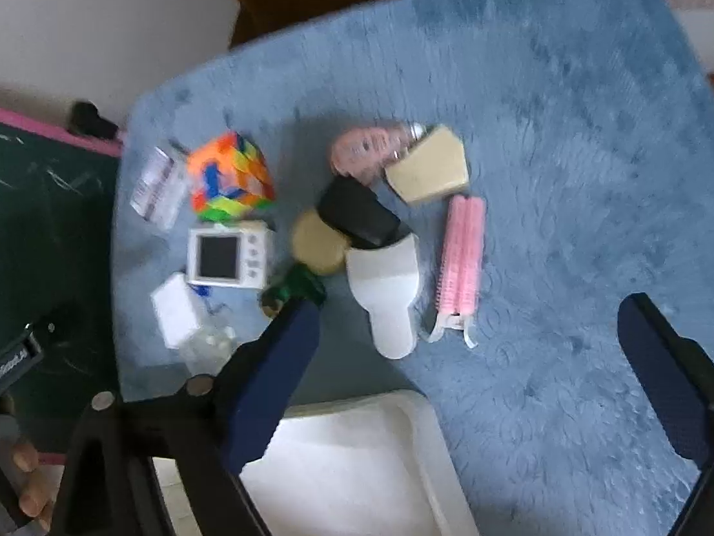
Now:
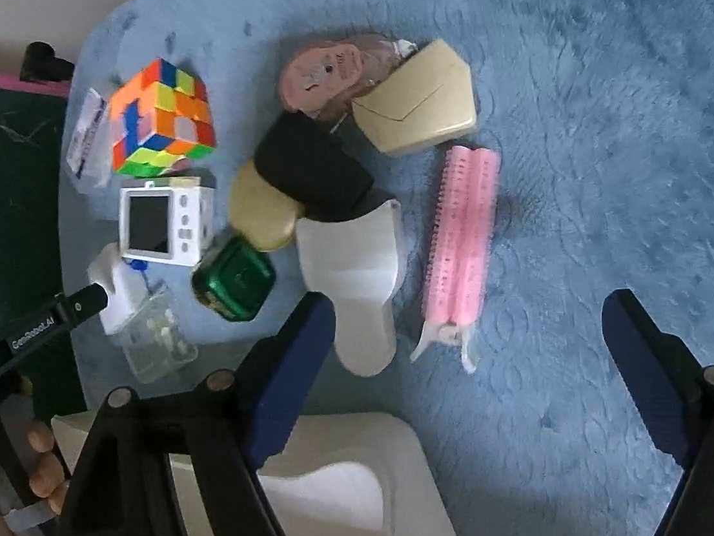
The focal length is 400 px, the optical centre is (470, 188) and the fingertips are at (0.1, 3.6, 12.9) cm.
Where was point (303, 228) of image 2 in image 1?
[351, 256]
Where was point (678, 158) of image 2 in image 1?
[612, 196]
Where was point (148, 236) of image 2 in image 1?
[217, 266]
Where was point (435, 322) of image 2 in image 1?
[445, 313]
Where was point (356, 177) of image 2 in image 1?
[389, 220]
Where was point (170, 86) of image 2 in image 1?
[242, 152]
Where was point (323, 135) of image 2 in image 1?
[365, 191]
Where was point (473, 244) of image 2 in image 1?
[470, 260]
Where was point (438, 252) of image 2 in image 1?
[446, 266]
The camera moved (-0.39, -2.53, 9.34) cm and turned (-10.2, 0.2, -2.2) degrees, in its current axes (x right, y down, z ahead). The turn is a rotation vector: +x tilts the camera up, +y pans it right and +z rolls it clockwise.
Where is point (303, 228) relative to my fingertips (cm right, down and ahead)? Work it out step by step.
Same point in image 1: (351, 256)
Lens distortion: small
Corrected for the turn = (351, 256) rotated by (10.2, -0.2, 2.2) degrees = (350, 180)
Disparity in y = 180 - 228 = -48 px
Pixels from centre = 180 - 188 = -8 px
Depth = (focal length * move down - pixels from centre * move ahead) / disparity = (400 * (-2.53) - (-8) * 9.34) / (-48) = (-1012 - (-74.72)) / (-48) = -937.28 / (-48) = 19.5 cm
Right of the camera: about -8.7 cm
Down from the camera: about 2.1 cm
From the fingertips = (right, down, depth) - fingertips = (-8.7, 2.1, 19.5) - (0.1, 3.6, 12.9) = (-8.8, -1.5, 6.6) cm
Between the fingers? no
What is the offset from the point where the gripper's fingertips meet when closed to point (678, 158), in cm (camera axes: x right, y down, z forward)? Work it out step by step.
Same point in image 1: (612, 196)
Lens distortion: too large to triangulate
Depth: about 18.9 cm
Right of the camera: about 10.9 cm
Down from the camera: about -1.6 cm
From the fingertips = (right, down, depth) - fingertips = (10.9, -1.6, 18.9) - (0.1, 3.6, 12.9) = (10.8, -5.2, 6.0) cm
Between the fingers? no
